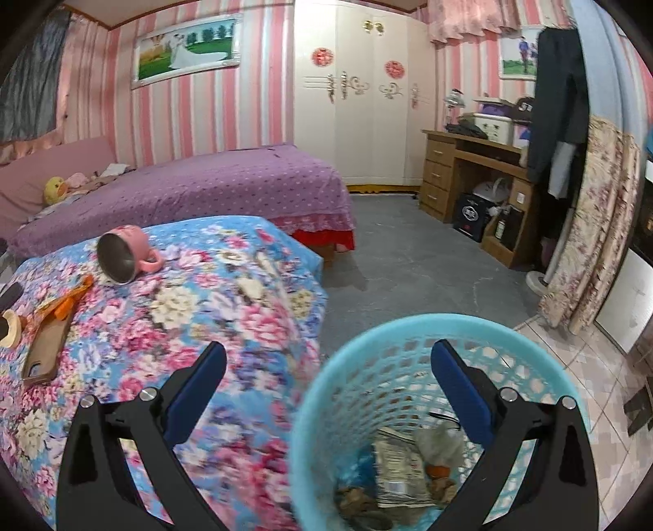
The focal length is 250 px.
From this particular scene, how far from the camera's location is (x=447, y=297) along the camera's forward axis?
1.06 m

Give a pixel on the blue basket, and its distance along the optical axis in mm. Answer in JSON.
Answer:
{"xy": [367, 347], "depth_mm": 199}

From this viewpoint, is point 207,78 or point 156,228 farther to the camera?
point 207,78

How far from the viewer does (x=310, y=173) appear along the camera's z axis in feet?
3.17

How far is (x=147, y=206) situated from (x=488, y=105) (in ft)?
7.68

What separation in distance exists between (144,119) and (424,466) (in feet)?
11.20

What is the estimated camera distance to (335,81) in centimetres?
186.3

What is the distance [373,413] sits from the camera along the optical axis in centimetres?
25.5

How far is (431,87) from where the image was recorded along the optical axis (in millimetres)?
2060

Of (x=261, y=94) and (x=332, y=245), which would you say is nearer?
(x=332, y=245)

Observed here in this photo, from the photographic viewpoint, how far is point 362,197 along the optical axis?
7.881 ft

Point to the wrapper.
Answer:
[55,304]

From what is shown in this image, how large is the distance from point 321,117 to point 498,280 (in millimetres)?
1965

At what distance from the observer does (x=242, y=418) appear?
0.14 metres

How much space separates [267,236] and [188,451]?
330 millimetres

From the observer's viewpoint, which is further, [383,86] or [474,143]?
[383,86]

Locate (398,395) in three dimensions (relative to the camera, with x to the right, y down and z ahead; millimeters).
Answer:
(83, 147, 258)

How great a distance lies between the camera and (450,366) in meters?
0.09

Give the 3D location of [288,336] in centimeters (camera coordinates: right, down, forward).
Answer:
(-4.0, 7.0, 25.2)
